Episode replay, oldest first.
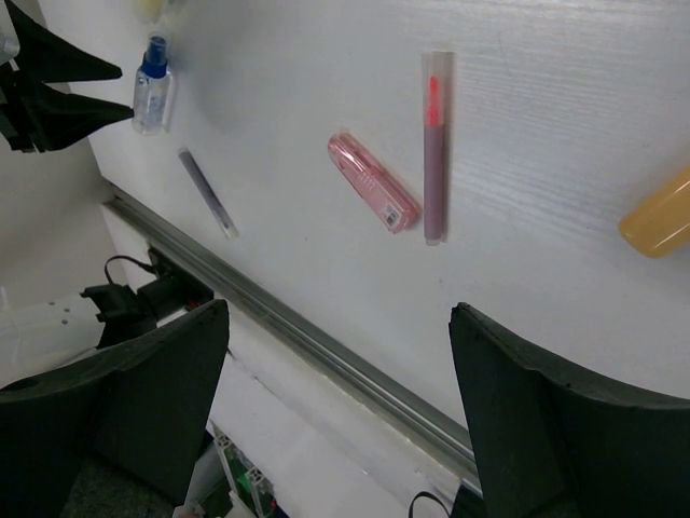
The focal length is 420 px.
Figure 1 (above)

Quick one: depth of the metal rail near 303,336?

0.494 m

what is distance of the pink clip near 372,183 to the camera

0.295 m

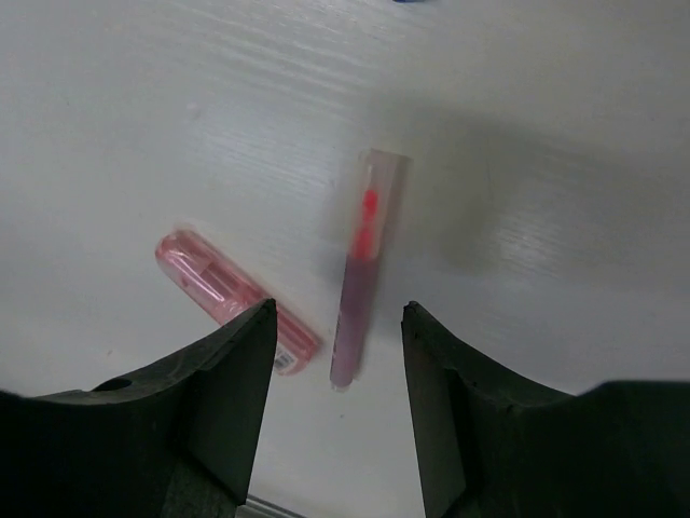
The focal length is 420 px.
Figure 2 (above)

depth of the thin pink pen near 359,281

0.167 m

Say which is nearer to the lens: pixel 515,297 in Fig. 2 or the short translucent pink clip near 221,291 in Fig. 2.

Pixel 515,297 in Fig. 2

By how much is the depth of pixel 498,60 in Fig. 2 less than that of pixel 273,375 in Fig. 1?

0.480 m

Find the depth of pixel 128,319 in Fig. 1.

0.596 m

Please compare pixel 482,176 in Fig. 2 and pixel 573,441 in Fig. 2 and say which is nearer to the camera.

Pixel 573,441 in Fig. 2

